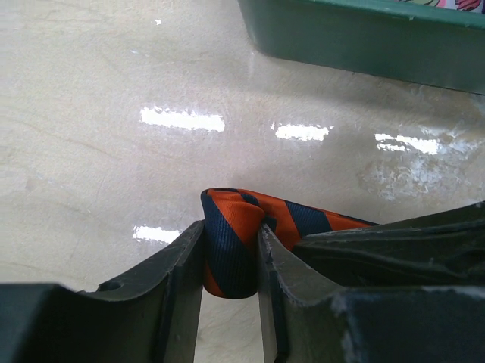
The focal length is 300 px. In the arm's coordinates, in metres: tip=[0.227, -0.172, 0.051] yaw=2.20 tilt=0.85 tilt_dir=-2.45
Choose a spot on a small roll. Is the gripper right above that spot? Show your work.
Small roll: at (235, 227)
Going straight down, the gripper lands at: (231, 232)
Error right in the picture ≈ 0.004 m
Error up in the picture ≈ 0.006 m
Picture right, in the arm's axes = (cos(yaw), sin(yaw)) = (cos(2.20), sin(2.20)) = (-0.589, 0.808)
Picture up, in the arm's axes = (-sin(yaw), cos(yaw)) = (-0.808, -0.589)
Move = error right × picture right + error up × picture up = 0.004 × (-0.589, 0.808) + 0.006 × (-0.808, -0.589) = (-0.007, 0.000) m
New position = tip + move = (0.227, -0.172) + (-0.007, 0.000) = (0.220, -0.172) m
Distance to move = √((-0.007)² + 0.000²) = 0.007 m
Lined up (within 0.02 m)? 0.007 < 0.02, so yes
